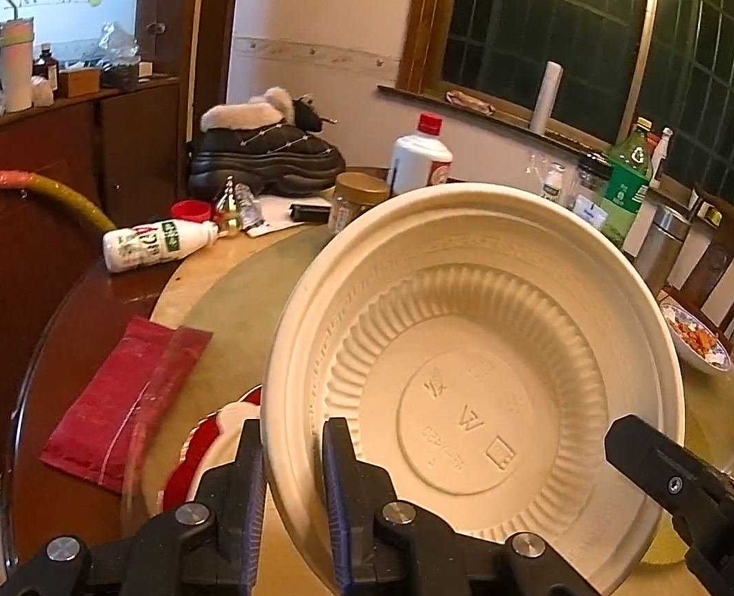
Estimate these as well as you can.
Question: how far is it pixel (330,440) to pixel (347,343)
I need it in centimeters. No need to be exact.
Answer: 4

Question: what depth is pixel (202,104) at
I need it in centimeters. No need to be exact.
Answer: 153

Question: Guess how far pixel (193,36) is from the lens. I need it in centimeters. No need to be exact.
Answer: 130

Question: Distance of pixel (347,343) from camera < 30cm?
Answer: yes

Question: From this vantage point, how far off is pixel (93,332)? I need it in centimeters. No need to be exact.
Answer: 37

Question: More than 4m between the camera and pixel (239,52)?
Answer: no

